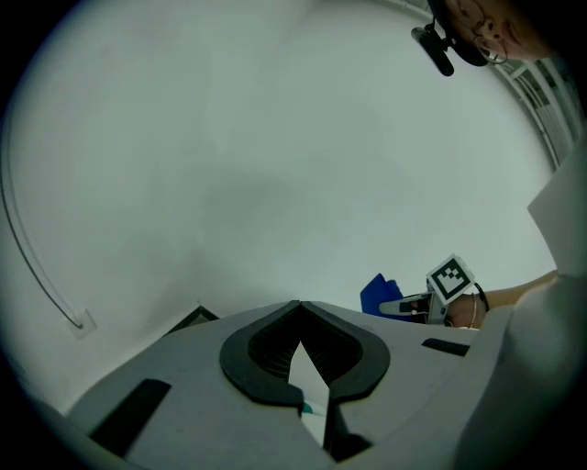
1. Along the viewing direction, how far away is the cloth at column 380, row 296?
269 mm
